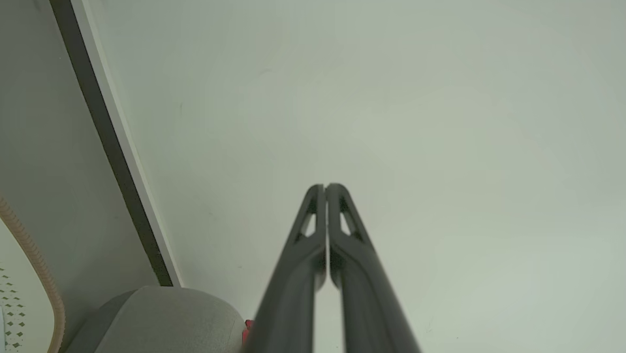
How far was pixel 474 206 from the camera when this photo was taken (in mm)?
776

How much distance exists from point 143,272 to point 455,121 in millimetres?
890

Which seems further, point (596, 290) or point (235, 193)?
point (596, 290)

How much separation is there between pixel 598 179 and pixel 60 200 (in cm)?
115.3

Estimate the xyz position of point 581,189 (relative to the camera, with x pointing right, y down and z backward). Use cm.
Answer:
(63.3, 3.0, -73.1)

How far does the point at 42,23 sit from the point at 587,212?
1.24 metres

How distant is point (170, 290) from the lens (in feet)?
2.35

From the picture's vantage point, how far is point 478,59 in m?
0.59

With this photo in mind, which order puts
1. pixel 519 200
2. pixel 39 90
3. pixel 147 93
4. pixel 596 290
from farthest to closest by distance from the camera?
pixel 596 290 → pixel 519 200 → pixel 147 93 → pixel 39 90

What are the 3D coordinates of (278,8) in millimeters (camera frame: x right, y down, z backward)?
(-62, -298, -558)

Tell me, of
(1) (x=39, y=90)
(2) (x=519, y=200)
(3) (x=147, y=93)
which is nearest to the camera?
(1) (x=39, y=90)

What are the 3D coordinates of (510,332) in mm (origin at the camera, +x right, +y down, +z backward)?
(651, 516, -1046)

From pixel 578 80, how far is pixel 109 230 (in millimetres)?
1054

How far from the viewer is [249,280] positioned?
3.138 ft

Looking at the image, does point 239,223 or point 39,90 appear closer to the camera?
point 39,90

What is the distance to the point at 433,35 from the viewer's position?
0.57 metres

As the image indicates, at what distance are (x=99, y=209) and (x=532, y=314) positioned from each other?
49.44 inches

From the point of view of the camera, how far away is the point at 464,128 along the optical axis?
66.6 cm

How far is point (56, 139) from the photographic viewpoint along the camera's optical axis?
596mm

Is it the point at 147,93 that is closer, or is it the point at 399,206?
the point at 147,93

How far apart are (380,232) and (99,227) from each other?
66.3 centimetres

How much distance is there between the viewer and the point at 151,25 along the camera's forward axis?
0.58 metres

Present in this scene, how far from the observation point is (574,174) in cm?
71.3
